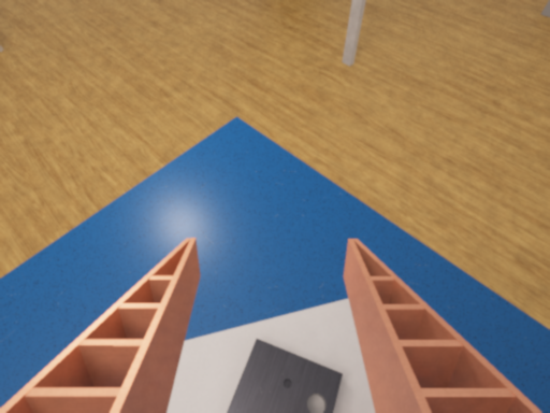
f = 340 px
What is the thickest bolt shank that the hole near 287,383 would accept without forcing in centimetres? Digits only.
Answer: 1
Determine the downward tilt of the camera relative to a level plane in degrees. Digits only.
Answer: 56
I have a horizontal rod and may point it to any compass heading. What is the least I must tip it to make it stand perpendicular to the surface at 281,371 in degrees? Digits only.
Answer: 90
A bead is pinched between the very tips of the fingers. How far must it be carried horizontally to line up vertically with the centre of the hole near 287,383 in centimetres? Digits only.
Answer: 1
